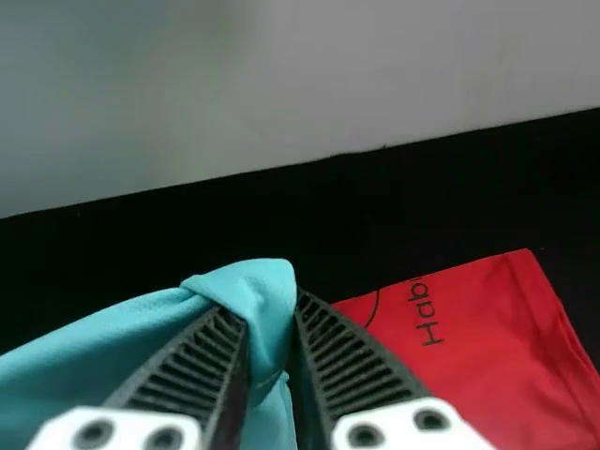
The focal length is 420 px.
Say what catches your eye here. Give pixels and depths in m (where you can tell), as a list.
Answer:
- red shirt (469, 356): 0.309 m
- teal shirt (142, 338)

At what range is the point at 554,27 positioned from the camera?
0.359 m

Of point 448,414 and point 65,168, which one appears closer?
point 448,414

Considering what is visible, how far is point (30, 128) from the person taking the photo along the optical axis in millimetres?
345

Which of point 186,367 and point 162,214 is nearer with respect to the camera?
point 186,367

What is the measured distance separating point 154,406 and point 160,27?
281mm

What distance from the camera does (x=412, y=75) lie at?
0.374 meters

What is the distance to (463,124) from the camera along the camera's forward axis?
1.434 feet

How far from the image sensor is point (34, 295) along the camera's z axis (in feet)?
1.408

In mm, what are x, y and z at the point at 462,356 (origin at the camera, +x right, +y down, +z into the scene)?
(121, 100, 310)

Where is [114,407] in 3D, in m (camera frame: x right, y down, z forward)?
(-0.033, 0.035, 0.079)

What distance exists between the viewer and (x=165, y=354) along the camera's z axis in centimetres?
9.4

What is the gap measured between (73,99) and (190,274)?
18.2 centimetres

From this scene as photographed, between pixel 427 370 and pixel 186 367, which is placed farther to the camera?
pixel 427 370

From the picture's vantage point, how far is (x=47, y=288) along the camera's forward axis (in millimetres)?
432

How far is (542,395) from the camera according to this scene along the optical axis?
0.287m

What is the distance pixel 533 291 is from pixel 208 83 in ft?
0.981

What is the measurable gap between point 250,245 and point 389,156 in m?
0.178
